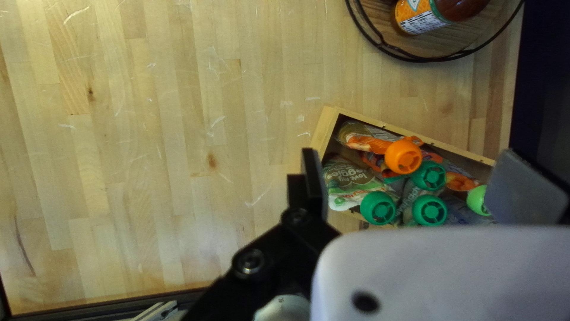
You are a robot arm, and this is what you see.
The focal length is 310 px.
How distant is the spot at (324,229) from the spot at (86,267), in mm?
466 mm
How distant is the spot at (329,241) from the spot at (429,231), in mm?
30 mm
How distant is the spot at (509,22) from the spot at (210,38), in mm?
392 mm
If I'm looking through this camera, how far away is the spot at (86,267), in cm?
44.6 cm
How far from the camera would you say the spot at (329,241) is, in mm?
101 mm
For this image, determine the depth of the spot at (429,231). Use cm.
9.2 cm
